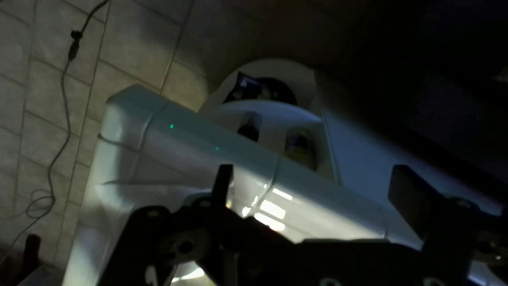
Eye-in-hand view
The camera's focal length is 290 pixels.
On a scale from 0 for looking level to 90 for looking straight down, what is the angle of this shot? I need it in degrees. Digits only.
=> 61
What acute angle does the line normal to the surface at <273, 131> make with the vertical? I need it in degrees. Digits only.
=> 59
